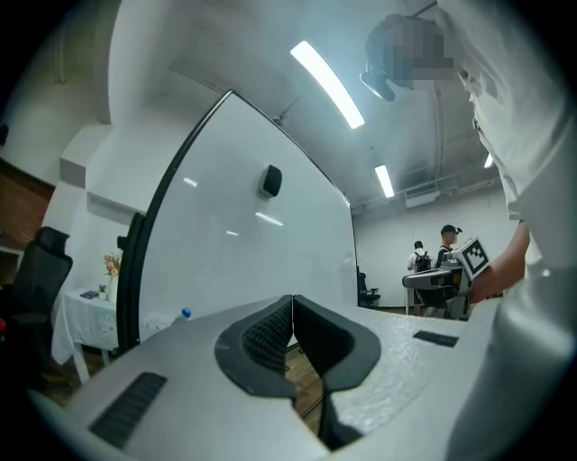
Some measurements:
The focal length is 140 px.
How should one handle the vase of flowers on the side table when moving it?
Grip the vase firmly around its body and keep it upright so that the flowers are not disturbed.
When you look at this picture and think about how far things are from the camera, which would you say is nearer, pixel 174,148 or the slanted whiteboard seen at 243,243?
slanted whiteboard seen at 243,243
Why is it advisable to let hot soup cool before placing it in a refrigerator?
Letting it cool briefly prevents its heat from warming the other food stored in the refrigerator.
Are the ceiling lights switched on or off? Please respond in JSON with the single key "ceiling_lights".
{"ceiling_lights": "on"}
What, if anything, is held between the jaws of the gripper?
Nothing.
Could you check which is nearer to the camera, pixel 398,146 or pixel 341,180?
pixel 398,146
